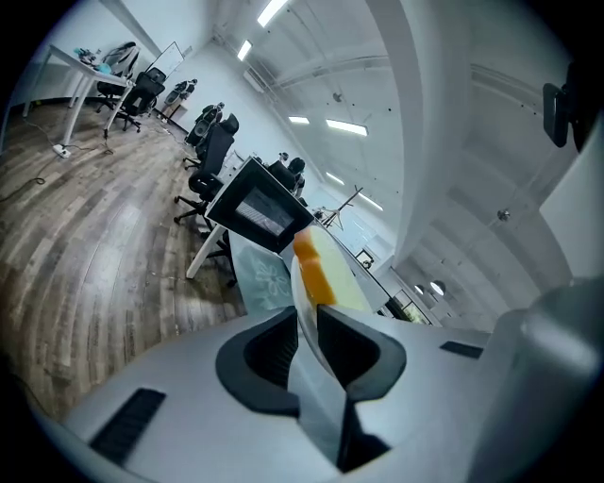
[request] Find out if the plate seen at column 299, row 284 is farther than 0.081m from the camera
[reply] yes
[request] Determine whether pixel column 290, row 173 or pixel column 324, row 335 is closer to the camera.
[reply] pixel column 324, row 335
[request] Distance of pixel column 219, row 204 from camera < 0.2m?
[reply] no
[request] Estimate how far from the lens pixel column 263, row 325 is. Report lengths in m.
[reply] 0.07m
